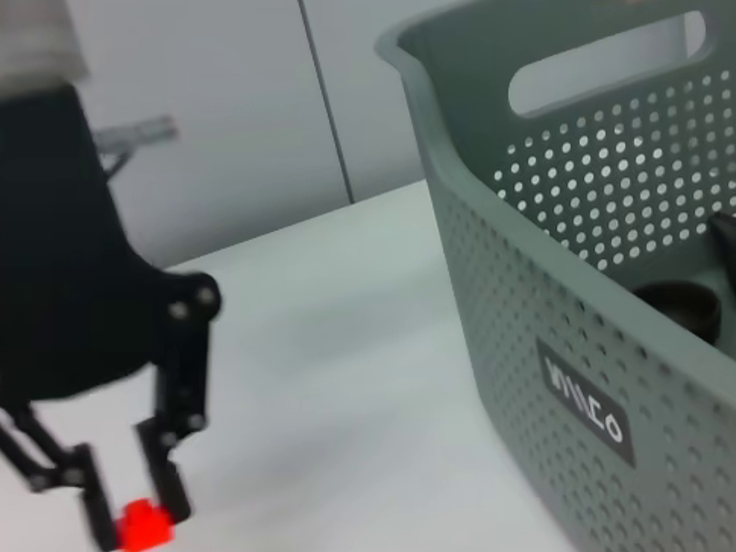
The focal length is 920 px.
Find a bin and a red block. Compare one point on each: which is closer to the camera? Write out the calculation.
Bin: at (636, 367), depth ~ 25.0 cm
Red block: at (146, 526), depth ~ 35.2 cm
Compare the depths: 25.0 < 35.2
Closer: bin
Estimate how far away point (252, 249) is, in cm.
67.9
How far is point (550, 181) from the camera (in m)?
0.459
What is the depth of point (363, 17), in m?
0.688
